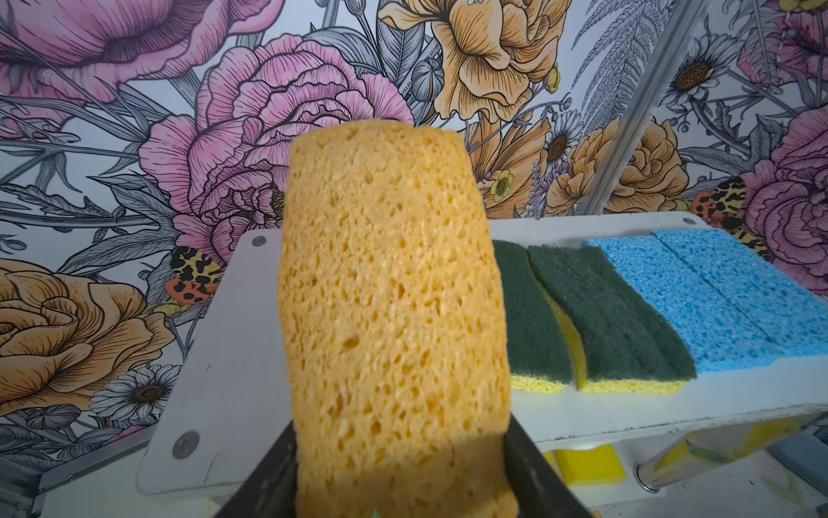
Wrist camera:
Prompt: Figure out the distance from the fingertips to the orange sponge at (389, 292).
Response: 5.0cm

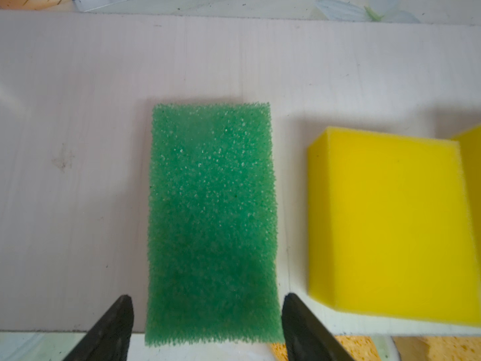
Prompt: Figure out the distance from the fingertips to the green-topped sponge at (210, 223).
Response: 3.6cm

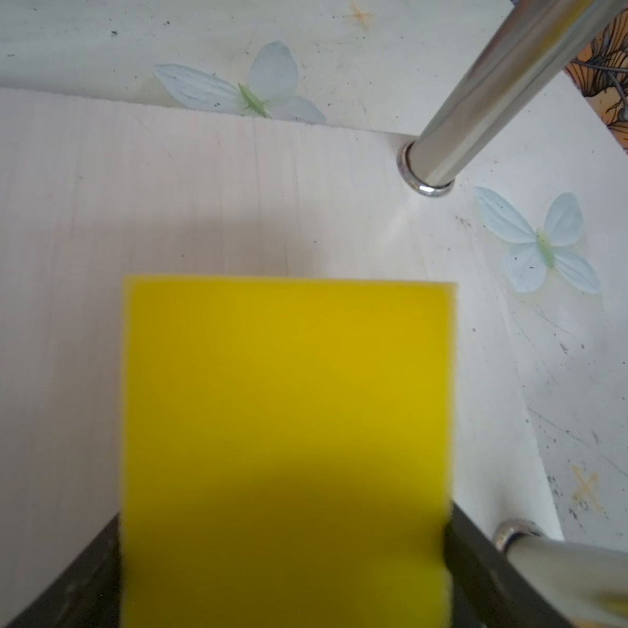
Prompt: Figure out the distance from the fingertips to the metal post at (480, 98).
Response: 14.5cm

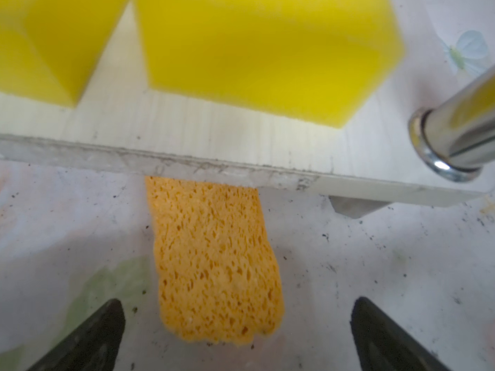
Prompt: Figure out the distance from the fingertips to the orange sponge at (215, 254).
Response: 2.4cm

